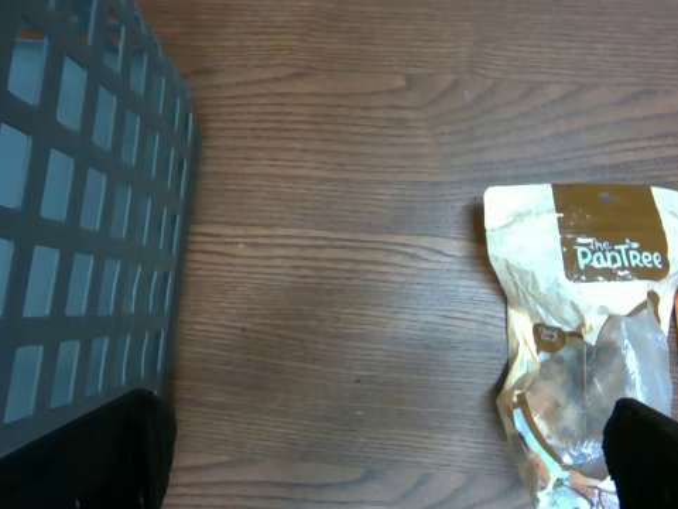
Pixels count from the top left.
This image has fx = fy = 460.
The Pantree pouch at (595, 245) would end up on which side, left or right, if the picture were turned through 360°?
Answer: Right
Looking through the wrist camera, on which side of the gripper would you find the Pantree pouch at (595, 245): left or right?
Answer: Right
